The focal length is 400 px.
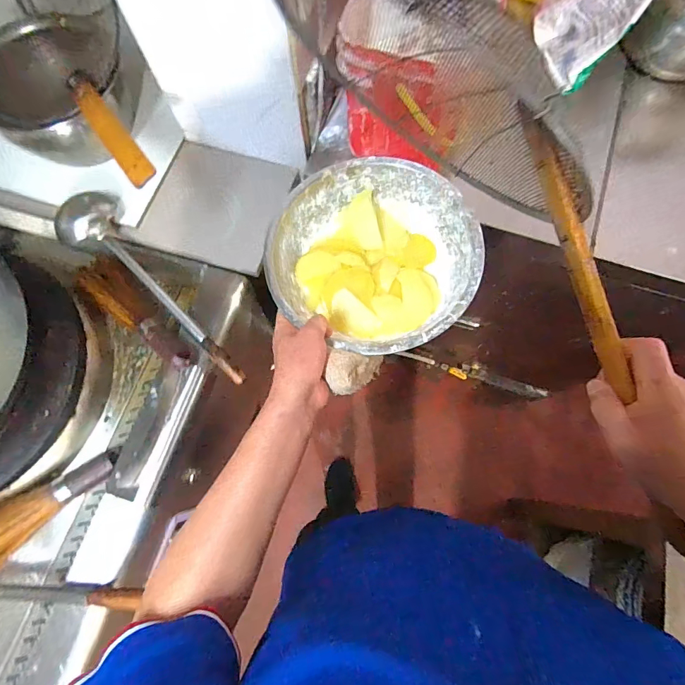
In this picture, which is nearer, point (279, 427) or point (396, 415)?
point (279, 427)

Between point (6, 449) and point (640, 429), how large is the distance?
824mm

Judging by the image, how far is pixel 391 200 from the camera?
1.865 ft

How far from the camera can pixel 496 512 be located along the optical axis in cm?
154.5

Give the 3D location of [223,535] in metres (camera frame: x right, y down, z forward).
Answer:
(-0.108, 0.176, 0.366)

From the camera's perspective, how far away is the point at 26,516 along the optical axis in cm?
67.5

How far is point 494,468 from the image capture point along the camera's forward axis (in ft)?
5.123

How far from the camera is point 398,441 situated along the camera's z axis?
5.205 feet

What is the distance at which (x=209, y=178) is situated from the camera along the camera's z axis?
2.587 ft

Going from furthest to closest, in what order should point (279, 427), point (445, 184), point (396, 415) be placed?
point (396, 415)
point (445, 184)
point (279, 427)

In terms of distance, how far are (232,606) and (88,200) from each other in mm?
719

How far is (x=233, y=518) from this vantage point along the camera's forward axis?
0.373 m

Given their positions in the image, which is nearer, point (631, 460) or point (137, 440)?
point (631, 460)

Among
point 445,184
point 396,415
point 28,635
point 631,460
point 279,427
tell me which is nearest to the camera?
point 631,460

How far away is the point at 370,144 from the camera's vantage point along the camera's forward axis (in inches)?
26.51

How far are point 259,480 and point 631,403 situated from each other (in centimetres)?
32.7

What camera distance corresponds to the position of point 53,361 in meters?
0.661

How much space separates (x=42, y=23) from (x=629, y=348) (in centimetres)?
103.3

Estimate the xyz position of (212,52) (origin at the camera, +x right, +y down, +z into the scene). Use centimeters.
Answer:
(-21.2, -47.4, 65.4)

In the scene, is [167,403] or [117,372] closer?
[167,403]

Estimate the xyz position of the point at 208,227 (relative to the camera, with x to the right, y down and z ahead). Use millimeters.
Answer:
(-260, -223, 777)

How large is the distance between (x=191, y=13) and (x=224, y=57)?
70mm

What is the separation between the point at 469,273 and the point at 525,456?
123.6cm
